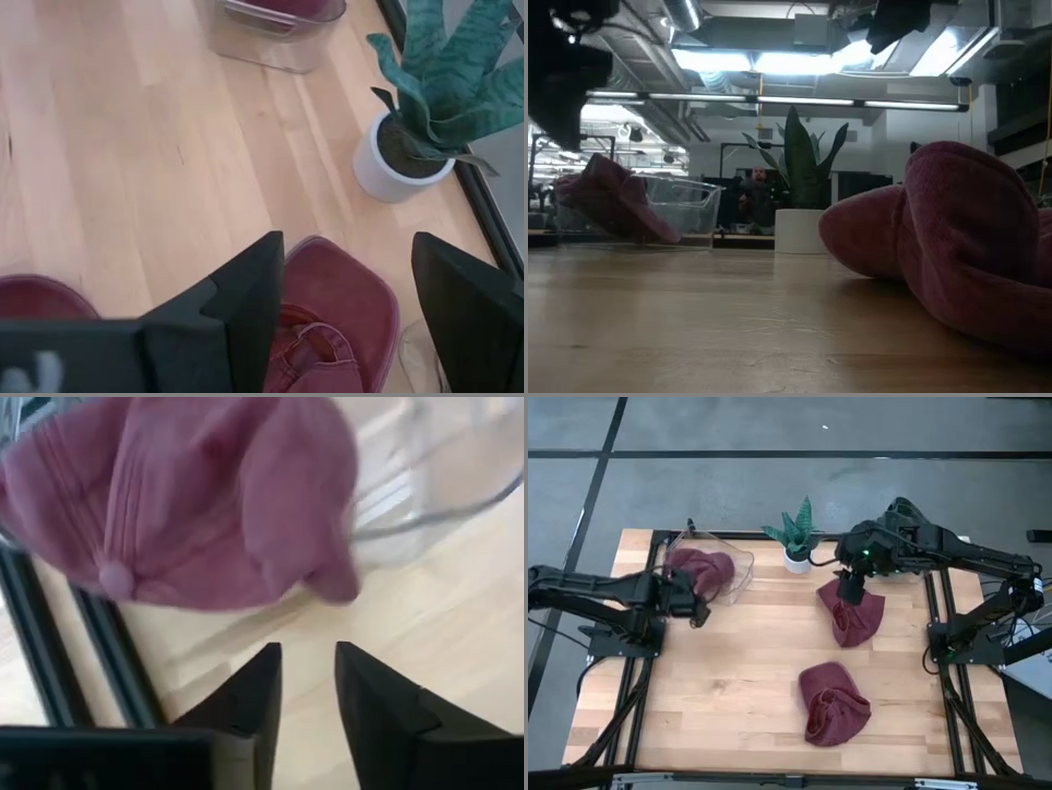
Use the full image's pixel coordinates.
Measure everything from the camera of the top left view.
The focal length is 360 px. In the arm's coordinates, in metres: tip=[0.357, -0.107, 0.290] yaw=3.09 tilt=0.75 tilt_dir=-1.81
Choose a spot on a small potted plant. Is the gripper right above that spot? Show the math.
Small potted plant: at (402, 163)
Spot straight below the gripper: (276, 312)
Error right in the image ≈ 0.118 m
Error up in the image ≈ 0.142 m
Image right, in the arm's axes = (cos(yaw), sin(yaw)) = (cos(3.09), sin(3.09)) = (-0.999, 0.052)
Image up, in the arm's axes = (-sin(yaw), cos(yaw)) = (-0.052, -0.999)
Move = error right · image right + error up · image up = 0.118 · (-0.999, 0.052) + 0.142 · (-0.052, -0.999) = (-0.125, -0.136) m
Goal = tip + move = (0.357, -0.107) + (-0.125, -0.136) = (0.232, -0.243) m
Length of the move = √((-0.125)² + (-0.136)²) = 0.185 m
Lined up (within 0.02 m)? 0.185 ≥ 0.02, so no
